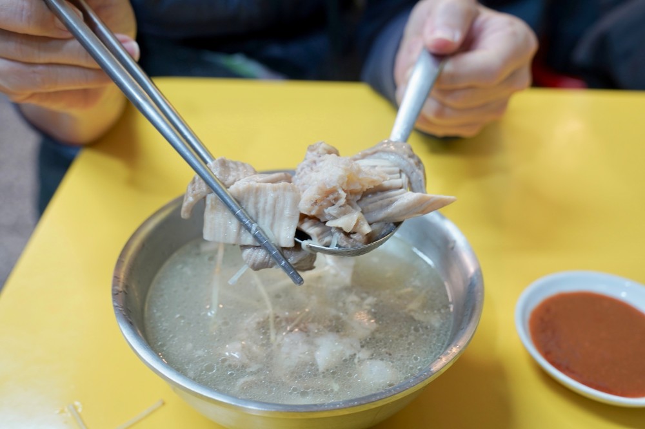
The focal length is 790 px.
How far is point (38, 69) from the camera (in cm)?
34.4
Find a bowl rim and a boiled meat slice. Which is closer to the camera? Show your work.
Bowl rim: pixel (277, 407), depth ≈ 25.6 cm
Boiled meat slice: pixel (259, 209), depth ≈ 29.6 cm
Depths: 25.6 < 29.6
Closer: bowl rim
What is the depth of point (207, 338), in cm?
31.7
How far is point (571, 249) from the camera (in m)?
0.39
